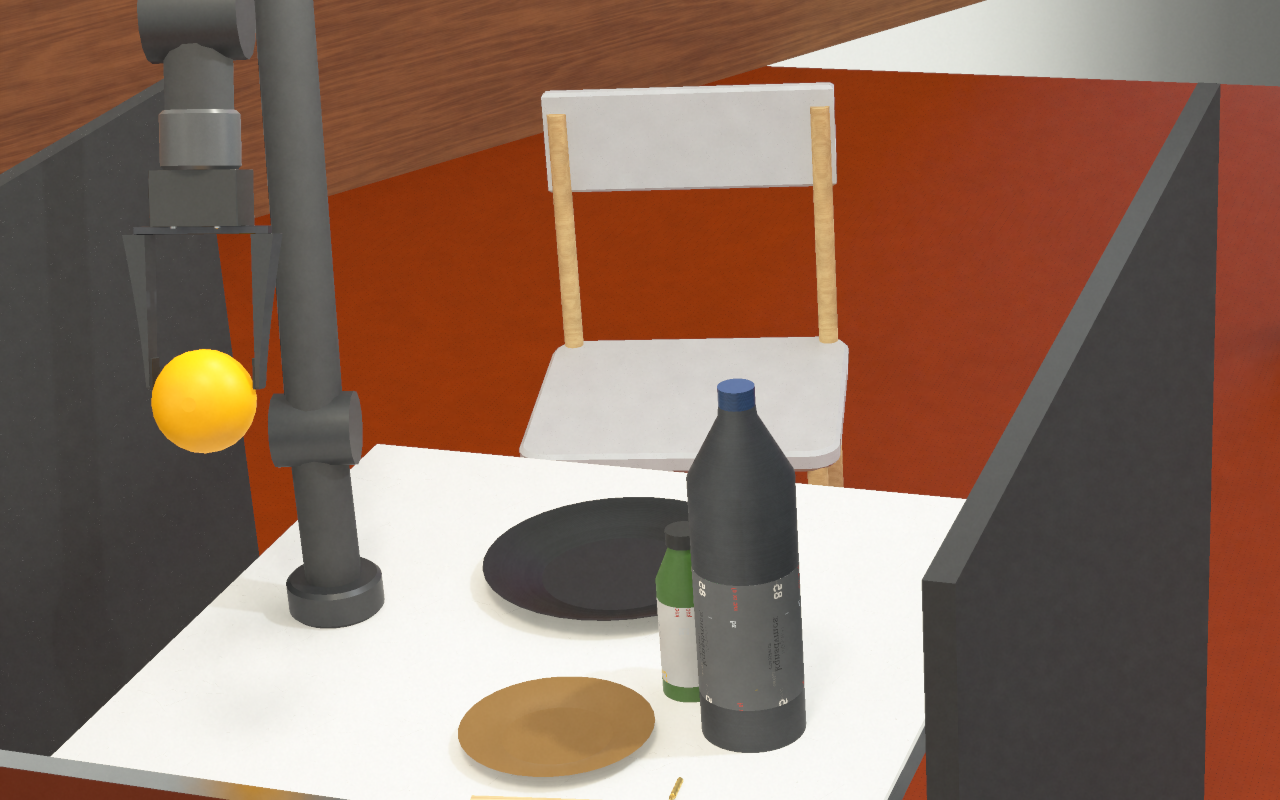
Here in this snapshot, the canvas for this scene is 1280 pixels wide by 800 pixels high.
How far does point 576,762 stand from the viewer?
220.2cm

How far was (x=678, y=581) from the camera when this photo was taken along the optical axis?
225.6 centimetres

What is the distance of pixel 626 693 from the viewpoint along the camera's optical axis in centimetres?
229.2

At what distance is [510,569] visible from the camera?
252.2 cm

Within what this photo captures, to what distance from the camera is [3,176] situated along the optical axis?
2466 mm

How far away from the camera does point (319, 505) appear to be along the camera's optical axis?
243.1cm

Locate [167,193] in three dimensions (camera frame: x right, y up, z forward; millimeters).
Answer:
(-351, 153, 1991)

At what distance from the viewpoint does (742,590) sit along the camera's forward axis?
2.155 meters

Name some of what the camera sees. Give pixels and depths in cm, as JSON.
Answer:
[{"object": "bottle", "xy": [746, 581], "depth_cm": 215.1}]

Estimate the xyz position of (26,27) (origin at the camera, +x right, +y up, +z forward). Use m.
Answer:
(-1.278, 0.776, 5.587)

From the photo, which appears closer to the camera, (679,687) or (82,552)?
(679,687)

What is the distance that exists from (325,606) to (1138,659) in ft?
2.423

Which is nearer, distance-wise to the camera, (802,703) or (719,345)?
(802,703)

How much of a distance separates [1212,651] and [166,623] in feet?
5.877

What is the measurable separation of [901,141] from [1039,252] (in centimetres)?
82.1

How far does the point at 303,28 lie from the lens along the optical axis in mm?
2339

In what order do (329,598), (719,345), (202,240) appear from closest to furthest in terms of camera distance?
(329,598) < (202,240) < (719,345)

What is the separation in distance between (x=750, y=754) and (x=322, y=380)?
1.707ft
